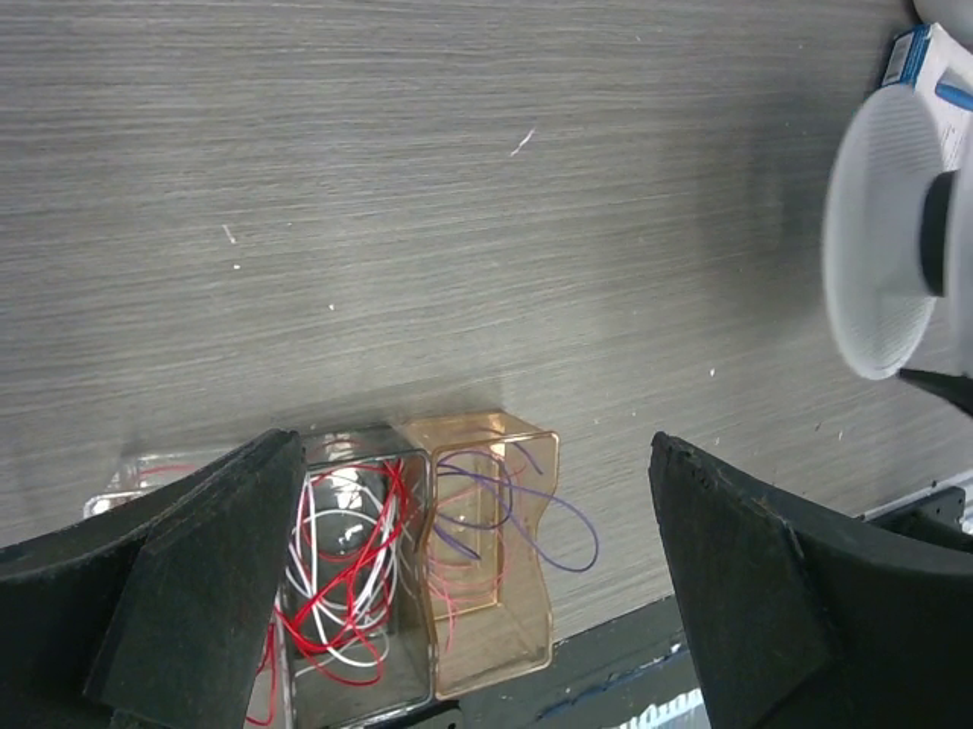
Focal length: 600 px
**i need the depth for the round white perforated spool located at (879,302)**
Around 14.4 inches.

**Align with the round white perforated spool located at (879,302): left or right?**
Confirmed: right.

